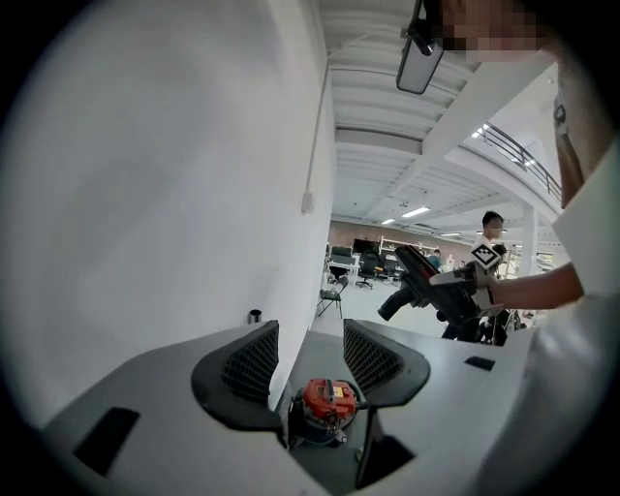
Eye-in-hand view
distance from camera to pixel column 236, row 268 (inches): 11
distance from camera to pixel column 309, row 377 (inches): 40
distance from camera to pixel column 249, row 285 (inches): 13
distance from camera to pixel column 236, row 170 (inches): 9
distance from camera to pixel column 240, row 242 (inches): 11
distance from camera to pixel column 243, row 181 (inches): 10
